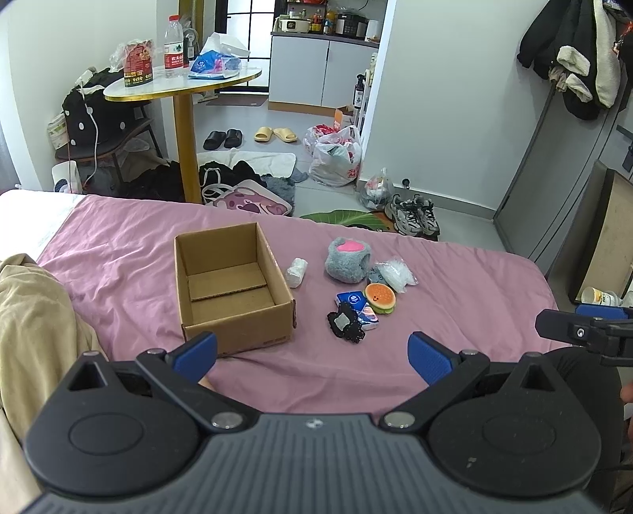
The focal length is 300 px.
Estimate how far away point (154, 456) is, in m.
0.04
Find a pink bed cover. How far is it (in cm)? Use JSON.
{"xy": [110, 254], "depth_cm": 51.5}
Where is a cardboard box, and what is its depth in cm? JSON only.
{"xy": [234, 293], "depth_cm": 49.4}
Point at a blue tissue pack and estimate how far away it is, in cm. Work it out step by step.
Location: (368, 318)
Edge pixels: (343, 293), (377, 325)
Size in the image = √((377 − 343)² + (325 − 293)²) = 47 px
Real size ≈ 8.0 cm
Depth = focal length × real size ÷ size in the image = 300 × 8.0 ÷ 47 = 51.1 cm
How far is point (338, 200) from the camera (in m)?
1.49
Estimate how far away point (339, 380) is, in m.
0.39
